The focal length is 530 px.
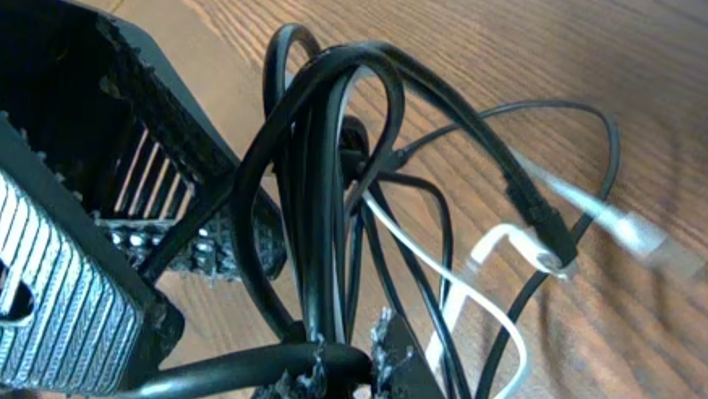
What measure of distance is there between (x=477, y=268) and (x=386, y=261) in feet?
0.207

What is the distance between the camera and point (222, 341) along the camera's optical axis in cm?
40.4

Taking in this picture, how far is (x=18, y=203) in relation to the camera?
6.3cm

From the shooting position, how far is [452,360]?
0.298 m

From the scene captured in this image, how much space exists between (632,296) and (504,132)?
5.01 inches

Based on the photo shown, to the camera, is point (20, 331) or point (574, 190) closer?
point (20, 331)

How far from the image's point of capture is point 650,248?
0.276 metres

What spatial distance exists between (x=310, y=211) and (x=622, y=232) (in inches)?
9.63

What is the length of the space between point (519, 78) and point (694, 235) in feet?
0.483

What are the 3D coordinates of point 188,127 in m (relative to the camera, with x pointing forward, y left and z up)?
(0.124, 0.039, 0.017)

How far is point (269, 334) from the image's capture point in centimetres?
38.3

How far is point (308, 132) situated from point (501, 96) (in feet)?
0.943

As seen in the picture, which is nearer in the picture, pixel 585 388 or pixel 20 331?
pixel 20 331

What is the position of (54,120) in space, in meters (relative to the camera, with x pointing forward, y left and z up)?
(0.131, 0.077, 0.020)

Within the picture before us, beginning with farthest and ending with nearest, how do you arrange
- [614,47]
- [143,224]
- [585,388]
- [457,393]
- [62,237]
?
1. [614,47]
2. [457,393]
3. [585,388]
4. [143,224]
5. [62,237]

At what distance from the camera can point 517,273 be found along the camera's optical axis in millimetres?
307

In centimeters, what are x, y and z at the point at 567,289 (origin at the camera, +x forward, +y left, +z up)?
(28.9, -11.6, -4.8)

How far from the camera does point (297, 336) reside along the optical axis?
0.318 ft

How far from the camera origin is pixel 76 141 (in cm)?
13.1

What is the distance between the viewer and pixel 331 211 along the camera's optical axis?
0.097m

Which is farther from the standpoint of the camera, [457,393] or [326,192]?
[457,393]

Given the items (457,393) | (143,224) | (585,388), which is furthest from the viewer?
(457,393)
